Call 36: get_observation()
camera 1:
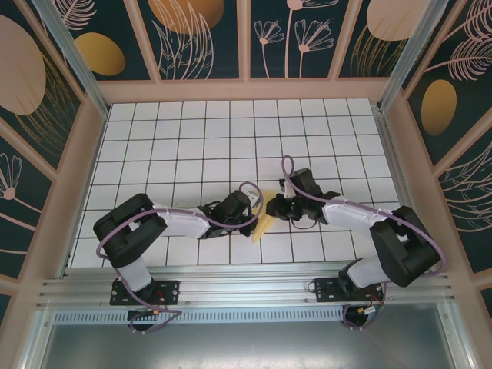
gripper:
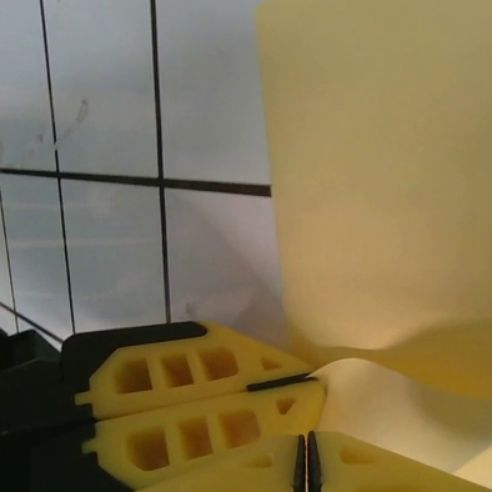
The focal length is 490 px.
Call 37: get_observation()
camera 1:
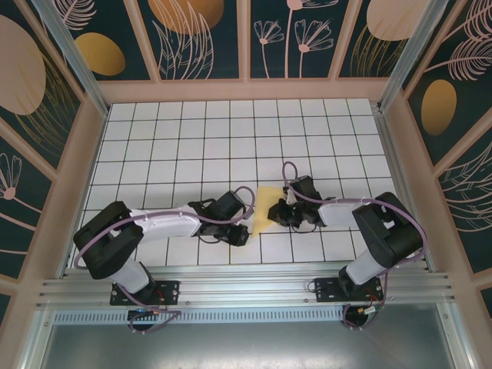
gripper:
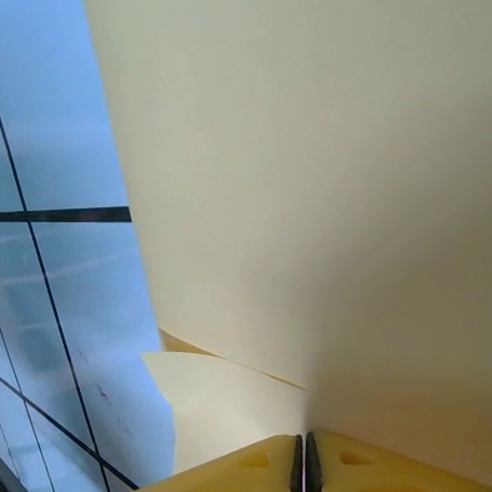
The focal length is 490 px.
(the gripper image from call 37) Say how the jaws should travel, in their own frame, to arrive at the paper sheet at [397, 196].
right 0.011 m, up 0.053 m, back 0.005 m

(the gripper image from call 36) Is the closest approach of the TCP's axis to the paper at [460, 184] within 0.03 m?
no

